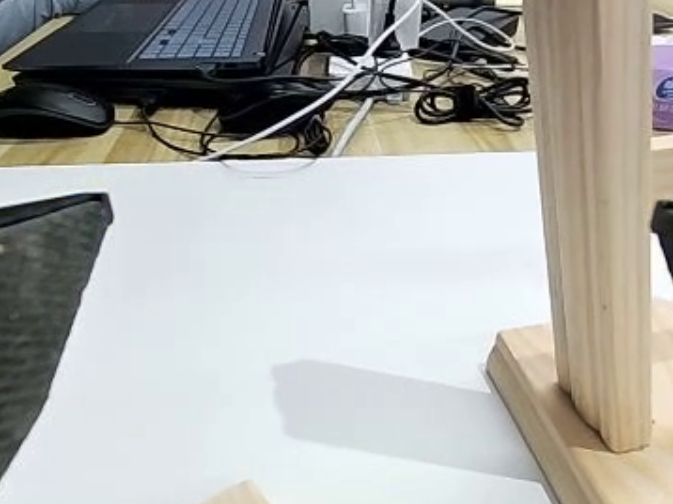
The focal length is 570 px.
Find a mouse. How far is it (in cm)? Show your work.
Location: (32, 108)
Edge pixels: (45, 83), (45, 138)
Apparent size = 138 − 83 = 55 px
Actual size ≈ 5.0 cm
Depth = focal length × actual size ÷ apparent size = 570 × 5.0 ÷ 55 = 51.8 cm
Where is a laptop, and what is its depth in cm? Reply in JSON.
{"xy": [194, 32], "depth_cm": 69.5}
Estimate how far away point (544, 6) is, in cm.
16.6
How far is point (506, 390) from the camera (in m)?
0.274
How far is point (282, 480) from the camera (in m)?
0.239
